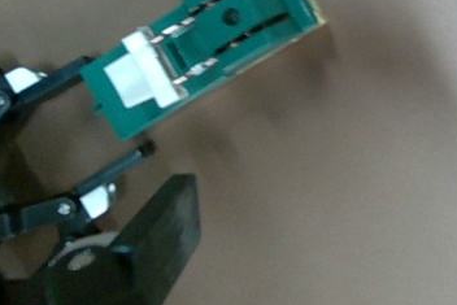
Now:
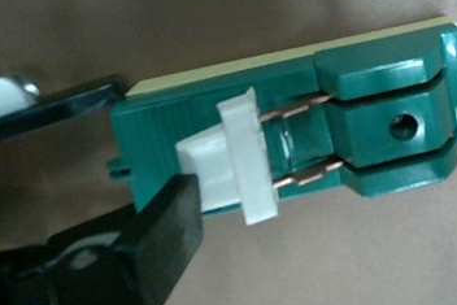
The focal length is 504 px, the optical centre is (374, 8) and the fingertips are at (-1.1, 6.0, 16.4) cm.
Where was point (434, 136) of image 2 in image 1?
[253, 15]
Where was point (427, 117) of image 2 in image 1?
[244, 4]
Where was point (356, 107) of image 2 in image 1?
[200, 14]
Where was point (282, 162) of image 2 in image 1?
[181, 69]
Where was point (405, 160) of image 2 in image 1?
[241, 37]
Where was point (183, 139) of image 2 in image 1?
[106, 66]
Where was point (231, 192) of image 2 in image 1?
[145, 91]
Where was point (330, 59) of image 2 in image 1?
out of view
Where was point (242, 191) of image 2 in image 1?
[151, 88]
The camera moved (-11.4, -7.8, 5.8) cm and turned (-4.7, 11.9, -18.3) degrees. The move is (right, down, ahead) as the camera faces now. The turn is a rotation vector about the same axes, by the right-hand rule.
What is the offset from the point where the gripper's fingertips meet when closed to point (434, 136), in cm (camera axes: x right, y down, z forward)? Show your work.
Same point in image 1: (253, 15)
Lens distortion: small
Corrected for the turn = (253, 15) rotated by (4.7, -11.9, 18.3) degrees = (147, -86)
Shift in x = 147 - 434 = -287 px
Pixels from centre = 147 - 374 = -227 px
Depth = (focal length * move right - pixels from centre * move ahead) / shift = (504 * (-11.4) - (-227) * 5.8) / (-287) = (-5745.6 - (-1316.6)) / (-287) = -4429 / (-287) = 15.4 cm
Right of the camera = (x - centre x) * depth / focal length = (434 - 374) * 15.4 / 504 = 1.8 cm
Down from the camera = (y - centre y) * depth / focal length = (136 - 8) * 15.4 / 504 = 3.9 cm
From the fingertips = (right, down, depth) - fingertips = (1.8, 3.9, 15.4) - (-1.1, 6.0, 16.4) = (2.9, -2.1, -1.0) cm
If I closed now, would that point be between the fingertips? no
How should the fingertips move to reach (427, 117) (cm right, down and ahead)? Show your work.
Same point in image 1: (244, 4)
Lens distortion: small
Corrected for the turn = (244, 4) rotated by (4.7, -11.9, 18.3) degrees = (140, -101)
Shift in x = 140 - 427 = -287 px
Pixels from centre = 140 - 374 = -234 px
Depth = (focal length * move right - pixels from centre * move ahead) / shift = (504 * (-11.4) - (-234) * 5.8) / (-287) = (-5745.6 - (-1357.2)) / (-287) = -4388.4 / (-287) = 15.3 cm
Right of the camera = (x - centre x) * depth / focal length = (427 - 374) * 15.3 / 504 = 1.6 cm
Down from the camera = (y - centre y) * depth / focal length = (117 - 8) * 15.3 / 504 = 3.3 cm
From the fingertips = (right, down, depth) - fingertips = (1.6, 3.3, 15.3) - (-1.1, 6.0, 16.4) = (2.7, -2.7, -1.1) cm
If I closed now, would that point be between the fingertips? no
